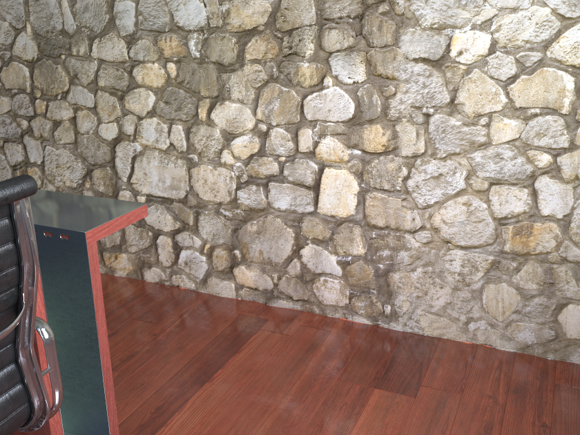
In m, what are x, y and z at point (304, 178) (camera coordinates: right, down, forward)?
(0.06, -0.16, 2.56)

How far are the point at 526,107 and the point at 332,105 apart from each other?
2.37 feet

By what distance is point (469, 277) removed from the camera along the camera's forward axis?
93.9 inches

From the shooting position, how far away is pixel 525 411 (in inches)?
81.4

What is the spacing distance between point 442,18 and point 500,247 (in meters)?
0.87

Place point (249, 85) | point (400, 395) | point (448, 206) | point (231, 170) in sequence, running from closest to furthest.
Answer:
point (400, 395)
point (448, 206)
point (249, 85)
point (231, 170)

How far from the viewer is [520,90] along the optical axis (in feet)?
6.84

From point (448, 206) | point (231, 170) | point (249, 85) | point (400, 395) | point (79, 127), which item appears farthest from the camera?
point (79, 127)

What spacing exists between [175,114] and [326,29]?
82 centimetres

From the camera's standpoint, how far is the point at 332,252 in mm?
2603

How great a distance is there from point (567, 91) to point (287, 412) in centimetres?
143

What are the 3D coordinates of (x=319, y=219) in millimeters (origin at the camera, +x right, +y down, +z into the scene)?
(124, 9, 2591)

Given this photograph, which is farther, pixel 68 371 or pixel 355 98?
pixel 355 98

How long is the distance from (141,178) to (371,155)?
1159mm

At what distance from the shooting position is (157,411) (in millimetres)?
2137

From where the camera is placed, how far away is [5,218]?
114cm

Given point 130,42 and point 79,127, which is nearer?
point 130,42

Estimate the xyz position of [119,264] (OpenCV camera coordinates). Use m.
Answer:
(-0.87, 0.24, 3.16)

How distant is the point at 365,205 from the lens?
2.48 m

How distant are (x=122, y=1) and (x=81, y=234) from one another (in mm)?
1414

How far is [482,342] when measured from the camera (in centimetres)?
245

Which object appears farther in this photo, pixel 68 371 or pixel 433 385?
pixel 433 385

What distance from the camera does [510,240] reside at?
227cm
